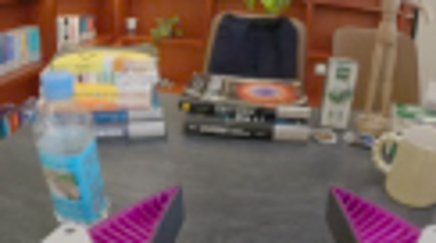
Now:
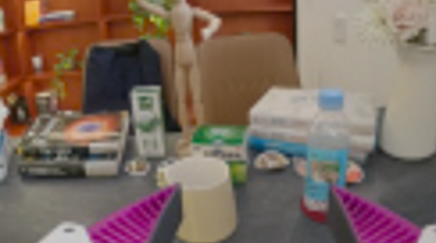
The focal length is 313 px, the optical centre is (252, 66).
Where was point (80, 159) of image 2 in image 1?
[266, 121]
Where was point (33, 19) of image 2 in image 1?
out of view
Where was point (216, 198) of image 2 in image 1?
out of view
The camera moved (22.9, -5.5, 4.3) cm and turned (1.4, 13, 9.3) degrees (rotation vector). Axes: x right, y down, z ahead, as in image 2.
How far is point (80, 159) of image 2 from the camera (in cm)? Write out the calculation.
In image 1: (266, 121)
Lens distortion: too large to triangulate
Depth ≈ 48.2 cm
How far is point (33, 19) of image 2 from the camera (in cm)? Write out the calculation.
In image 1: out of view, so can't triangulate
Depth ≈ 217.1 cm
